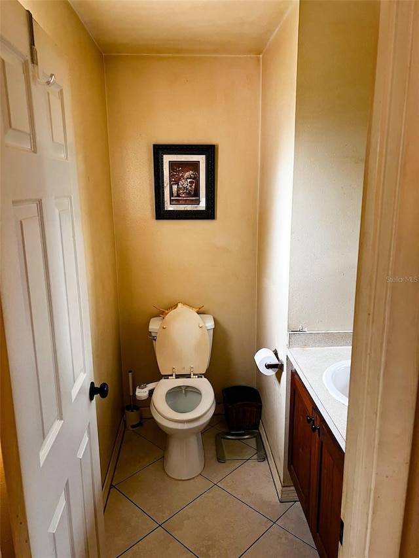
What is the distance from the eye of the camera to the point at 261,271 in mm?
2602

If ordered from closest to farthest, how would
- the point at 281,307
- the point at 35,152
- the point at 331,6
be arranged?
the point at 35,152 < the point at 331,6 < the point at 281,307

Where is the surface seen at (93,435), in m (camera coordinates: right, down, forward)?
(-0.42, 0.57, 1.44)

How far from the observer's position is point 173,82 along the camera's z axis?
2443mm

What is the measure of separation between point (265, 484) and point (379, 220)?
2057 mm

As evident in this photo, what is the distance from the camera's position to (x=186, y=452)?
232cm

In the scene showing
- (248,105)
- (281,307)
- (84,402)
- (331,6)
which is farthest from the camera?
(248,105)

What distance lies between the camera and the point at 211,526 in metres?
2.00

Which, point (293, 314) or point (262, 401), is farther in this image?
point (262, 401)

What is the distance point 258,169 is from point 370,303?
2.03m

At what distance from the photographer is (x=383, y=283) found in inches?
26.8

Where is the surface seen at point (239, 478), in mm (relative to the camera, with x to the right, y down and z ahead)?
(175, 1173, 2328)

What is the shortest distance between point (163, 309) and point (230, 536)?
139cm

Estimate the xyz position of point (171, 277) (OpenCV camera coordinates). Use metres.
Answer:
(-0.26, -0.01, 2.70)

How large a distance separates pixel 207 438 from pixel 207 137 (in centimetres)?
200

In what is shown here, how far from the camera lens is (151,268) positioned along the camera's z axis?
268 cm

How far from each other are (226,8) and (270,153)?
75 cm

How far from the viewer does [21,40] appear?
0.86m

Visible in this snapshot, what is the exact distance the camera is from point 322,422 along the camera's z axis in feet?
4.98

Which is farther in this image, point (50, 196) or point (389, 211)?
point (50, 196)

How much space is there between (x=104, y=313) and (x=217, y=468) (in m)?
1.16

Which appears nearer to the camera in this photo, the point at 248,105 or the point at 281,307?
the point at 281,307

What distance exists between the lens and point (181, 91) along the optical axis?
2.46 m
